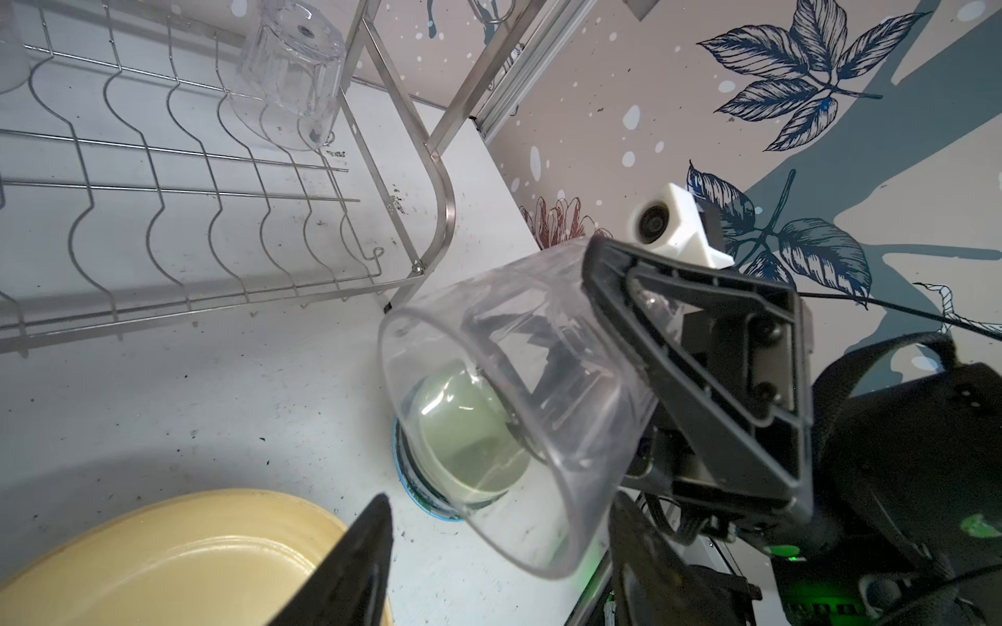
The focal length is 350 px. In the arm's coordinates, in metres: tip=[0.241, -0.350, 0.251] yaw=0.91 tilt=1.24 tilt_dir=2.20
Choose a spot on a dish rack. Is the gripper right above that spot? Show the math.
Dish rack: at (165, 220)
Going straight down, the gripper lands at: (295, 564)
Error right in the image: about -0.160 m
Error up in the image: about 0.214 m
Image right, in the arm's axes = (cos(yaw), sin(yaw)) = (cos(0.91), sin(0.91)) = (0.614, 0.790)
Image up, in the arm's axes = (-sin(yaw), cos(yaw)) = (-0.790, 0.614)
Move = error right * image right + error up * image up = -0.160 * (0.614, 0.790) + 0.214 * (-0.790, 0.614) = (-0.267, 0.005) m
New position = tip + move = (0.241, -0.350) + (-0.267, 0.005) = (-0.026, -0.345) m
Distance to move = sqrt((-0.267)^2 + 0.005^2) = 0.267 m
Lined up (within 0.02 m)? 0.267 >= 0.02, so no
